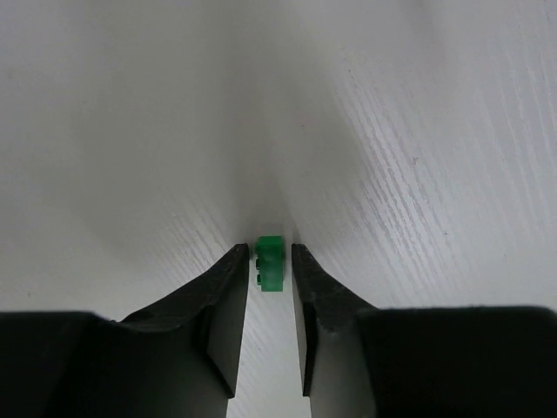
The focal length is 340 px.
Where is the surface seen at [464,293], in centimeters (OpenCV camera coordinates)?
(8.6, 3.7, 15.8)

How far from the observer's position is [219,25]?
0.118 m

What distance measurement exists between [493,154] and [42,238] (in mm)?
195

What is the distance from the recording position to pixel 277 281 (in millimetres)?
147

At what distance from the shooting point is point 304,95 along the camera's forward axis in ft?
0.414

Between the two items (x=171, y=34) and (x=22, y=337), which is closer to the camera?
(x=22, y=337)

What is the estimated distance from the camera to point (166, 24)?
118mm

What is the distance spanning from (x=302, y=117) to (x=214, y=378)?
0.093 metres

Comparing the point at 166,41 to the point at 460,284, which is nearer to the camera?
the point at 166,41

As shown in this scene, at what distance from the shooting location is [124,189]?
0.141m

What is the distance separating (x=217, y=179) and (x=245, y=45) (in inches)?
2.02

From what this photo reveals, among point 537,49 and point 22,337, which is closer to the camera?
point 22,337

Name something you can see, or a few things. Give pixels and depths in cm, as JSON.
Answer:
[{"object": "small green lego", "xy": [270, 263], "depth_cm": 14.5}]

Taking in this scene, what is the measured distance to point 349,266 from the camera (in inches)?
6.05

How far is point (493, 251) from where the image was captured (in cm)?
14.9

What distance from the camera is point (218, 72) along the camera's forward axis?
4.86 inches

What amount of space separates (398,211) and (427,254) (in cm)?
2.6

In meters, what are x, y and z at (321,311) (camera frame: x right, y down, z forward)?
(0.009, 0.022, 0.076)
